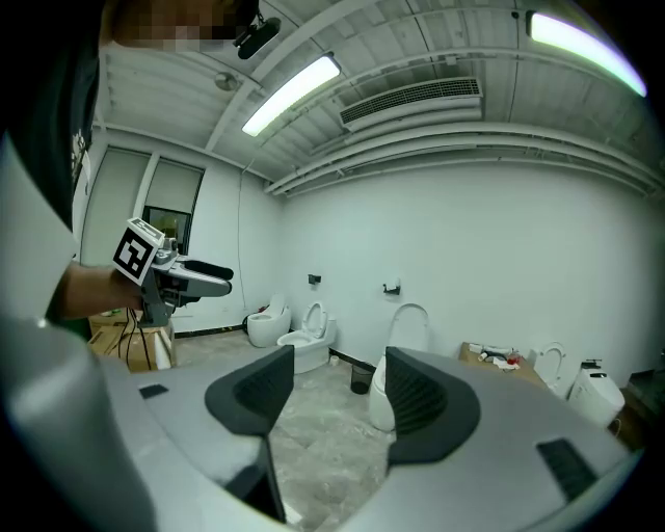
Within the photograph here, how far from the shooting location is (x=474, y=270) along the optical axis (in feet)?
3.975

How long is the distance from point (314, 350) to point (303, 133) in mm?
2788

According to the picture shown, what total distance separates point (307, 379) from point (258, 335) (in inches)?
36.47

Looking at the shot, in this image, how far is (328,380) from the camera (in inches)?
61.43

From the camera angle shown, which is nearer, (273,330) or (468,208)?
(468,208)

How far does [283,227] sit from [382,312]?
94.28 inches

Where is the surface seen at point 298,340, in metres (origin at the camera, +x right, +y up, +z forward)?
(-0.425, -0.845, 1.771)

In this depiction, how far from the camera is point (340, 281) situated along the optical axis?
2118 mm

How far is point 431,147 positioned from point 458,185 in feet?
1.617

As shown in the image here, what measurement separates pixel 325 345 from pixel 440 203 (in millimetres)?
2110

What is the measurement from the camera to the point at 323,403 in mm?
1211

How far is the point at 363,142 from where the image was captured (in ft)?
4.602

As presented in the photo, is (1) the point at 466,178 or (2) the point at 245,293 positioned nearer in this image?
(1) the point at 466,178

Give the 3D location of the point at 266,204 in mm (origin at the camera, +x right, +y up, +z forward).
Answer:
(-1277, 1245, 2710)

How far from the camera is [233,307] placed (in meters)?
2.384

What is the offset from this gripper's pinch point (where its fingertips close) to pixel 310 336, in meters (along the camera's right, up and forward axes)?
(-0.286, -0.758, 1.723)

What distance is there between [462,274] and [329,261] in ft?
5.367

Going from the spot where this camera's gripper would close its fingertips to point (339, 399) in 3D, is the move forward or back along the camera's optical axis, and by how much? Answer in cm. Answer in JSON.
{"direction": "forward", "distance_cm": 117.5}

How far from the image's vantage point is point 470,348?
103.7 centimetres

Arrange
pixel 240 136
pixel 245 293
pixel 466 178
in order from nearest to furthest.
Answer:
pixel 466 178, pixel 240 136, pixel 245 293

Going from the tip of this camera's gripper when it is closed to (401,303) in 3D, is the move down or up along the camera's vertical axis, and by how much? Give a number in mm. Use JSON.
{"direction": "down", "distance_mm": 321}

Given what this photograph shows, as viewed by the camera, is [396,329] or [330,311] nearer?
[396,329]

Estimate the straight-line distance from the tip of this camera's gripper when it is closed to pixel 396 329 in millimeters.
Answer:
1540

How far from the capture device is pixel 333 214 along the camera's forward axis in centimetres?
224.9

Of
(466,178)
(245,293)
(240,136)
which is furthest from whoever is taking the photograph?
(245,293)

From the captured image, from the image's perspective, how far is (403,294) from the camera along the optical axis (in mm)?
1623

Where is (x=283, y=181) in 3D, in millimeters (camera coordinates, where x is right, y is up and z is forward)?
(-812, 1415, 2247)
